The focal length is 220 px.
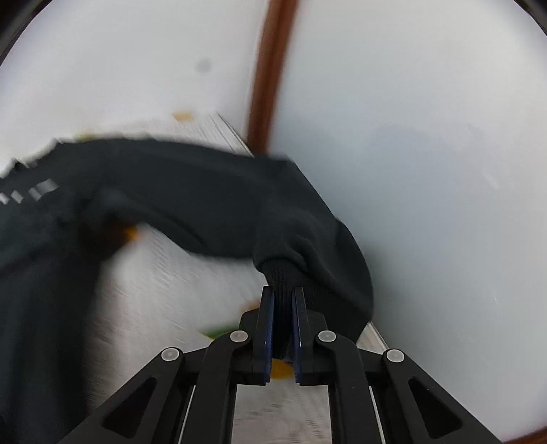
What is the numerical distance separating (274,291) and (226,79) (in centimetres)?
48.5

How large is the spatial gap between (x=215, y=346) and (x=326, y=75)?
1.242ft

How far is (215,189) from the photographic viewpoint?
212 mm

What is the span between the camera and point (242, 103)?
1.560 feet

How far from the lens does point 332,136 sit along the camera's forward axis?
0.324 meters

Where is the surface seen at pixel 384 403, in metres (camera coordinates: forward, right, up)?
(0.046, 0.035, -0.057)

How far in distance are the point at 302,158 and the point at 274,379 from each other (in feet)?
1.196

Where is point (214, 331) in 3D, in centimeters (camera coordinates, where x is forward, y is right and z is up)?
(14.1, -4.3, -7.8)

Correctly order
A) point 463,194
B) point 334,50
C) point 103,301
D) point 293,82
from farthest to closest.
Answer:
point 293,82
point 334,50
point 463,194
point 103,301

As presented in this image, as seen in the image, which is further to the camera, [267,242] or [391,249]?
[391,249]

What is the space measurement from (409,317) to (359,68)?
1.172ft

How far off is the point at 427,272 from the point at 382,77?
0.255m

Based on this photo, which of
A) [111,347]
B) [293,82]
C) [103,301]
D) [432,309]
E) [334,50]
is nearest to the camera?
[111,347]

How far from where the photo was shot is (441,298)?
0.202m

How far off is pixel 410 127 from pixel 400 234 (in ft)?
0.445

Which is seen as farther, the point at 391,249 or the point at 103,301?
the point at 391,249

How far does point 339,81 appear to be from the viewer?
0.278 metres

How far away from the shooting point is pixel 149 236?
0.191m

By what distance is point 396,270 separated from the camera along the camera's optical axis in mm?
263

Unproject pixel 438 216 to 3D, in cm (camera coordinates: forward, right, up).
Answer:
(20.0, 18.5, 0.9)

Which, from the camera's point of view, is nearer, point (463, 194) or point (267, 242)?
point (267, 242)

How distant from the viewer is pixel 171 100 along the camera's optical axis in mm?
400

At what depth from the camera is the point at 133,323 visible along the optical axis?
130mm
